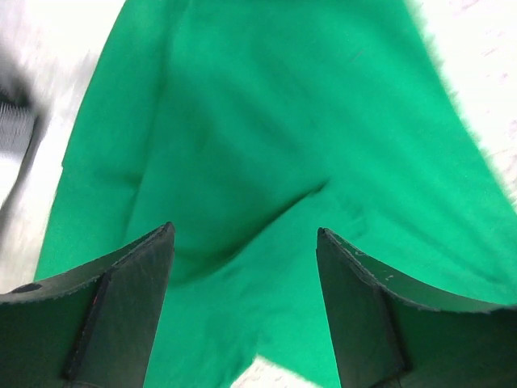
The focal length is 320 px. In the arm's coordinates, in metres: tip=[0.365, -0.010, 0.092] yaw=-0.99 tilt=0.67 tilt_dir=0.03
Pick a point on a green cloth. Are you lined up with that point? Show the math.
Green cloth: pixel (252, 123)
Spot straight below the gripper: (206, 187)
Gap right in the image ≈ 0.033 m
Gap up in the image ≈ 0.043 m
Image right, in the arm's axes = (cos(yaw), sin(yaw)) = (cos(-0.99), sin(-0.99)) = (0.549, -0.836)
Image up, in the arm's axes = (-sin(yaw), cos(yaw)) = (0.836, 0.549)
Move = gap right * image right + gap up * image up = 0.033 * (0.549, -0.836) + 0.043 * (0.836, 0.549) = (0.054, -0.004) m
Goal = tip + move = (0.365, -0.010) + (0.054, -0.004) = (0.419, -0.014) m
Distance to move = sqrt(0.054^2 + (-0.004)^2) = 0.054 m
Lined up (within 0.02 m)? 0.054 >= 0.02, so no
